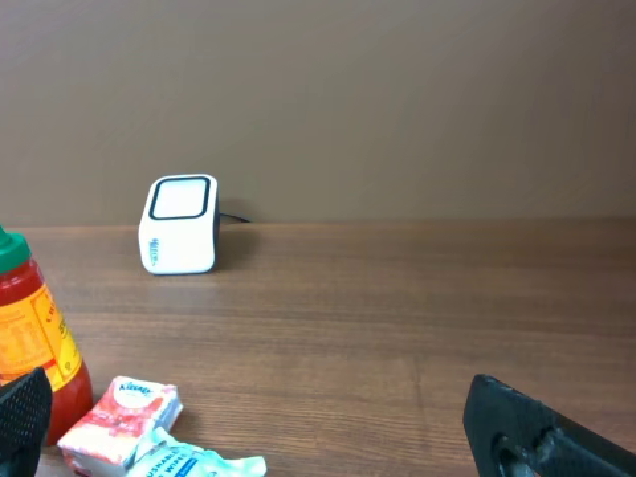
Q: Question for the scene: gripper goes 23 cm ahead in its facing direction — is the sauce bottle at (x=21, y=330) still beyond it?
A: nope
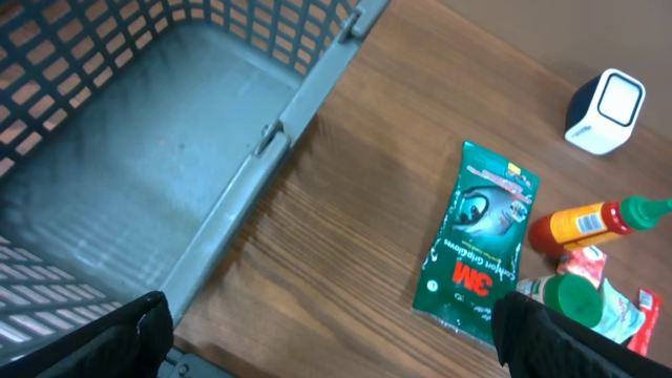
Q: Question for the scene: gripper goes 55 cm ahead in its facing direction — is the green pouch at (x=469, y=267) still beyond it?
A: nope
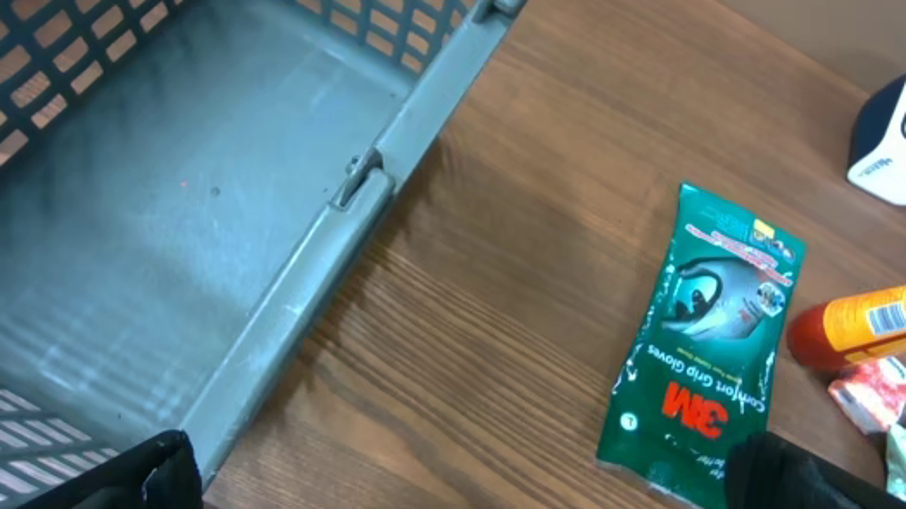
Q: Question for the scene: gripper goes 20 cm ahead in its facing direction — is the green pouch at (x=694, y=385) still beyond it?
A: yep
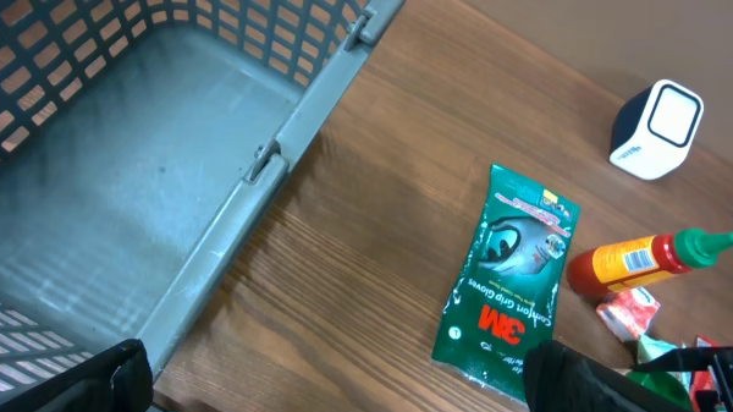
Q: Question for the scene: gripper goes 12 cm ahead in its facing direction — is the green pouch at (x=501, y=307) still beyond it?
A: yep
